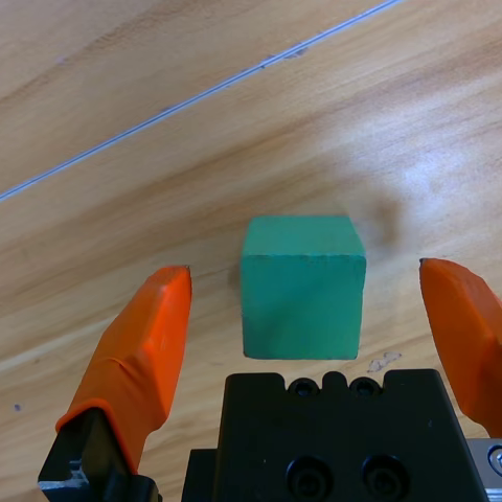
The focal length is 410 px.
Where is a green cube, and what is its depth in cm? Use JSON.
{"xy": [301, 261], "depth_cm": 13.0}
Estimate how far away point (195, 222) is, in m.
0.17
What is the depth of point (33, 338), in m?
0.19
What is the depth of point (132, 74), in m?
0.15
